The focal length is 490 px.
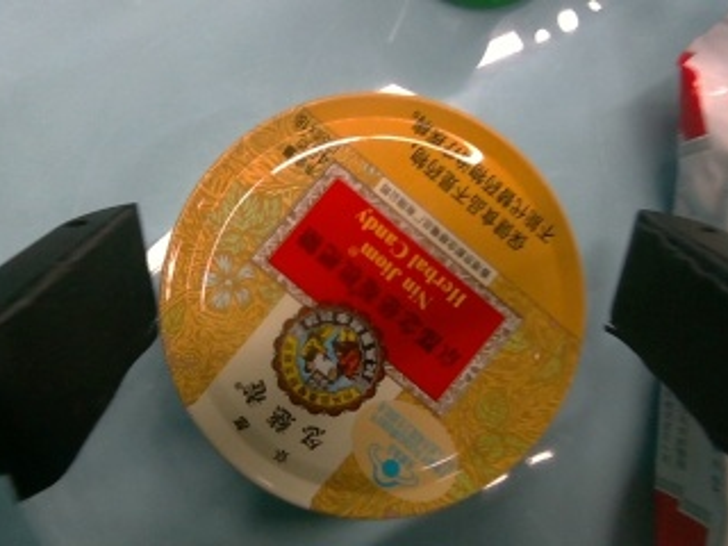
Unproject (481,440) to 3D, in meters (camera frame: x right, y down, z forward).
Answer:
(0.019, 0.027, 0.079)

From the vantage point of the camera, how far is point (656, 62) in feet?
0.365

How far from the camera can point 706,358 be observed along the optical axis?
69 millimetres

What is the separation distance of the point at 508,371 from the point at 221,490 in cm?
6.0

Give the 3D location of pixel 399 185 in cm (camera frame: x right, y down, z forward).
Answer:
(0.6, -1.4, 7.8)

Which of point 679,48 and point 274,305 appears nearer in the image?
point 274,305

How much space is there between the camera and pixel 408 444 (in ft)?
0.254

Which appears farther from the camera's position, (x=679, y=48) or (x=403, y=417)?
(x=679, y=48)

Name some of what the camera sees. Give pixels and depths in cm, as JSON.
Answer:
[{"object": "round yellow candy tin", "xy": [369, 308], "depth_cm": 7.7}]

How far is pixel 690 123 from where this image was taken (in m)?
0.097

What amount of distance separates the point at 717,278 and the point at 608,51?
0.067 meters

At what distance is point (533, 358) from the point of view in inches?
3.15

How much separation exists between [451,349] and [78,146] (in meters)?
0.082

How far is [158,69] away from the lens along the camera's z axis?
0.099 metres

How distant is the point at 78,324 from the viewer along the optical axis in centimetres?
6.3

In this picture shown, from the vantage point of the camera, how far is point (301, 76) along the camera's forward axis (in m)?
0.103
